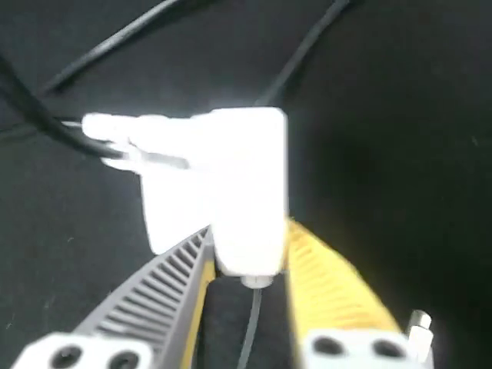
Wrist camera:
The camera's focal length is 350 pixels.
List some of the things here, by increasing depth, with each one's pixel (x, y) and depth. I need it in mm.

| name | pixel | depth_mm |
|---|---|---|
| black cable | [280, 82] | 151 |
| black cable | [115, 40] | 157 |

